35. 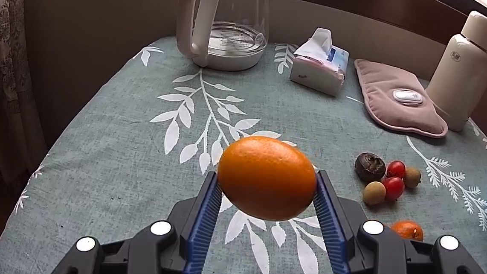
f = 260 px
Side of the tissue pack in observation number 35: right.
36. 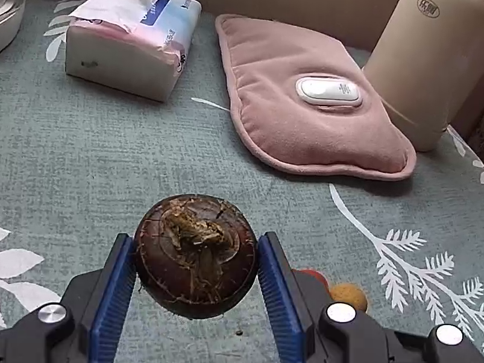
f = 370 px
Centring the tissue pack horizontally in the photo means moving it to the right.
